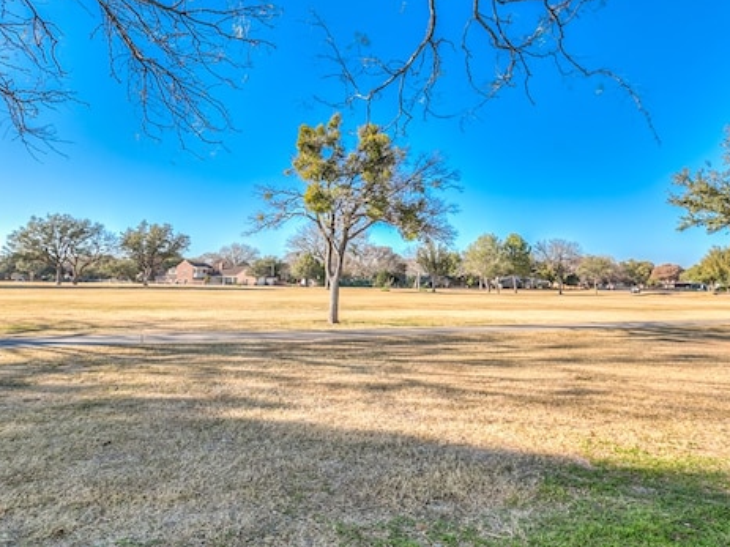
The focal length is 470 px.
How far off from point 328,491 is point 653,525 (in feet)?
6.44

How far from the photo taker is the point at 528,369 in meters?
8.92

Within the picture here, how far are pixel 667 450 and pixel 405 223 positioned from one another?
1212 cm

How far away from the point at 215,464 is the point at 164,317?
619 inches

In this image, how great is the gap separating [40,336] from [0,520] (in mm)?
10615

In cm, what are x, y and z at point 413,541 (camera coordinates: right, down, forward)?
(26, 146, 270)

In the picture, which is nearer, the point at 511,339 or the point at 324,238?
the point at 511,339

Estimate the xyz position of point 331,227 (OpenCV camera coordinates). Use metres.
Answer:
(-1.19, -1.61, 16.32)

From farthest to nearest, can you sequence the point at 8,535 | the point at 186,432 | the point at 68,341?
1. the point at 68,341
2. the point at 186,432
3. the point at 8,535

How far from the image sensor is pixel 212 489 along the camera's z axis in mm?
3231

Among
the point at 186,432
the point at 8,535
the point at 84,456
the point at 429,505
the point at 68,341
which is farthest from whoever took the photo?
the point at 68,341

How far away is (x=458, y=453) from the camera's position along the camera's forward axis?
165 inches

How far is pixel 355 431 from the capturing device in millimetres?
4756

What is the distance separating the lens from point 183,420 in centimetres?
485

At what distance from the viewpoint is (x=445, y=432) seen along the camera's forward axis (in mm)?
4800

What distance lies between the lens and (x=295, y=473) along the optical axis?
11.7 feet

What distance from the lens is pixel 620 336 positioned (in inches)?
617

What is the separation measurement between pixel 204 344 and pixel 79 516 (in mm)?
8298

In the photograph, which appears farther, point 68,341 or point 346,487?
point 68,341

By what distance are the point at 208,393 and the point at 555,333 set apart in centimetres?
1262

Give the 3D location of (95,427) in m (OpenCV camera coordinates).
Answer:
(-2.64, 1.50, 4.48)

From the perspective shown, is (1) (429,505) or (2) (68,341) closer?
(1) (429,505)

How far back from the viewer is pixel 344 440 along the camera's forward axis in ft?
14.5
